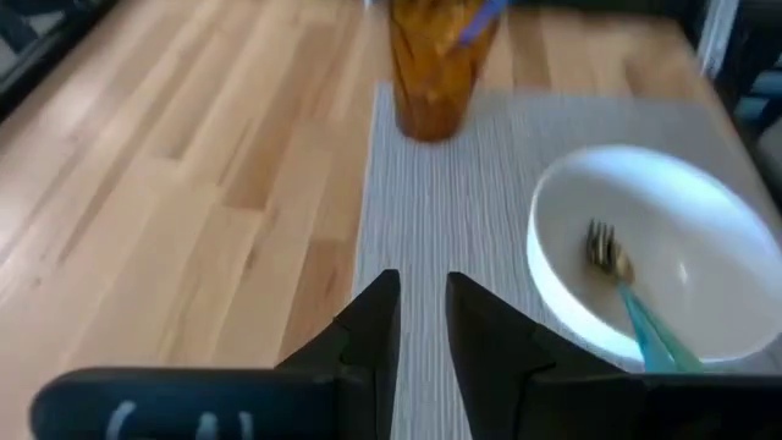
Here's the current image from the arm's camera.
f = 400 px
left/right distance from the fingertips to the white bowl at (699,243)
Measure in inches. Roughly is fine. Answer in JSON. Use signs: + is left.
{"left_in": -8}
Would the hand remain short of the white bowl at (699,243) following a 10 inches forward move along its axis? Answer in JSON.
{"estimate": false}
